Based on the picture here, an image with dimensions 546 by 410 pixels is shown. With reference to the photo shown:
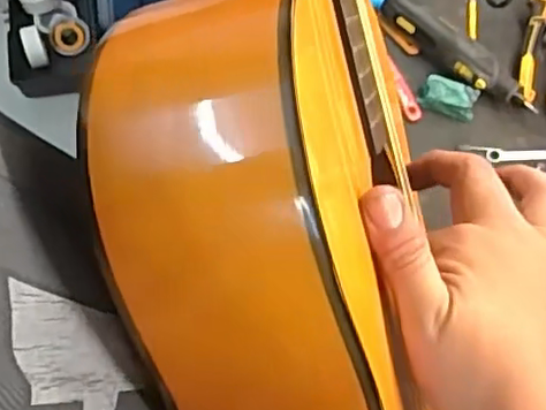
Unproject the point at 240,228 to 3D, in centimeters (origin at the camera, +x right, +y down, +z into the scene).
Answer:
(-1.4, 1.0, 29.3)

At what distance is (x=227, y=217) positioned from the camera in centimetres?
29.4

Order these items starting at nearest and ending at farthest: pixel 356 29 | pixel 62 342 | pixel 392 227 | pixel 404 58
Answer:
pixel 62 342 < pixel 392 227 < pixel 356 29 < pixel 404 58

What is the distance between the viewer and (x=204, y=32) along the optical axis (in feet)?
0.935

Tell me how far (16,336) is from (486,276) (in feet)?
0.636

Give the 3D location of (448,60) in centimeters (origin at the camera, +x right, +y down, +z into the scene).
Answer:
(19.0, -15.6, 75.4)

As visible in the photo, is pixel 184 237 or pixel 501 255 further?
pixel 501 255

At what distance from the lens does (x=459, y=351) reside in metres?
0.289

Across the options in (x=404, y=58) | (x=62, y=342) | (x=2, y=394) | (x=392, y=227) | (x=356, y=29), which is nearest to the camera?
(x=2, y=394)

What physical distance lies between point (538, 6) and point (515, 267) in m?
0.557

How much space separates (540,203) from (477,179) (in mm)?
35

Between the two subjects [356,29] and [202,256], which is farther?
[356,29]

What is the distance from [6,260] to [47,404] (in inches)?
2.15

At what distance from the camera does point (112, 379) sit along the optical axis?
0.294 meters

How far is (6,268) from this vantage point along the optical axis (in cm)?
25.9

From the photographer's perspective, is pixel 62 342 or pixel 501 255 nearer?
pixel 62 342

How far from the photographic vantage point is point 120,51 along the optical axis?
0.292 meters

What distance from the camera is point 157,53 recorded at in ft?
0.949

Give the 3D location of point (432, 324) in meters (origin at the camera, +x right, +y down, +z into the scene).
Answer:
(0.066, 0.050, 0.295)

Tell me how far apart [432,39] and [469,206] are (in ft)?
1.458

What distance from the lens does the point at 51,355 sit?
267 millimetres

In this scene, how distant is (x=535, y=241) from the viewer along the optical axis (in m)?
0.341
